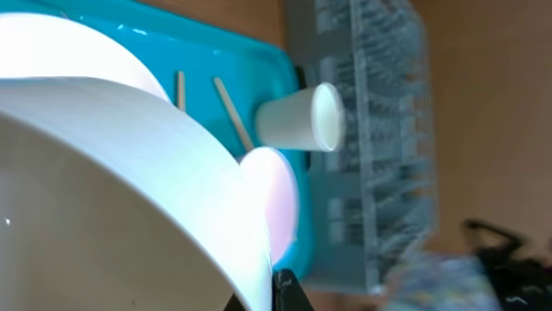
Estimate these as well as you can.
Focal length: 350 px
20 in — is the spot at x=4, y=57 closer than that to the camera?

Yep

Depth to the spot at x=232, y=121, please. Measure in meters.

0.373 m or so.

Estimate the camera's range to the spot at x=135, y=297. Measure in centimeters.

The spot at x=135, y=297 sits about 13.7 cm away.

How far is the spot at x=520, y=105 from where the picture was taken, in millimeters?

Approximately 823 mm.

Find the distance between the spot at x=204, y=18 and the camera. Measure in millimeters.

Close to 350 mm.

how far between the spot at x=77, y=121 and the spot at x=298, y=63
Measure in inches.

16.9 in

